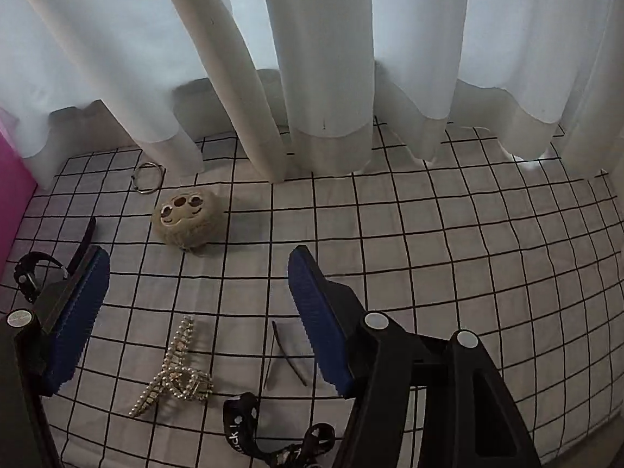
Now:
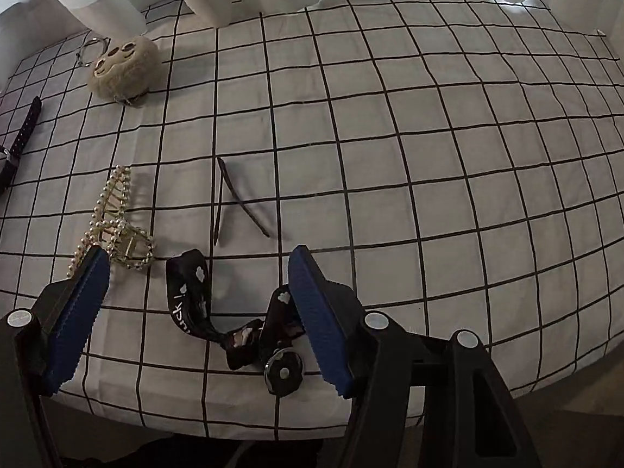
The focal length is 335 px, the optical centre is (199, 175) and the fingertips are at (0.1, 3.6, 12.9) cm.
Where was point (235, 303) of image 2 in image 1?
[276, 431]
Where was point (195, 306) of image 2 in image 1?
[248, 435]
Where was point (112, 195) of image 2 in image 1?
[180, 342]
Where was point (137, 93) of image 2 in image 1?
[199, 244]
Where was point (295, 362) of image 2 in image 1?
out of view
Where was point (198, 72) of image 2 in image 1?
[254, 229]
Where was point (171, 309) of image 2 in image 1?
[227, 434]
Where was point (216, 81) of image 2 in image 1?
[271, 243]
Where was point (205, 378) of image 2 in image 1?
out of view
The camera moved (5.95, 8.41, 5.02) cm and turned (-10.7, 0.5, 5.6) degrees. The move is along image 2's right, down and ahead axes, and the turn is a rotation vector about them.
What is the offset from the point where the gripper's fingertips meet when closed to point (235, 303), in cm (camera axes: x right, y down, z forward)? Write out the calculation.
Same point in image 1: (276, 431)
Lens distortion: too large to triangulate
Estimated depth ≈ 20.7 cm
Right of the camera ≈ 2.4 cm
Down from the camera ≈ 8.3 cm
From the fingertips = (right, down, depth) - fingertips = (2.4, 8.3, 20.7) - (0.1, 3.6, 12.9) = (2.3, 4.7, 7.8) cm
Between the fingers? no
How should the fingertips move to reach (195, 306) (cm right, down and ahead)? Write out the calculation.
Same point in image 1: (248, 435)
Lens distortion: too large to triangulate
Estimated depth ≈ 19.6 cm
Right of the camera ≈ -0.3 cm
Down from the camera ≈ 8.1 cm
From the fingertips = (right, down, depth) - fingertips = (-0.3, 8.1, 19.6) - (0.1, 3.6, 12.9) = (-0.4, 4.5, 6.7) cm
Between the fingers? no
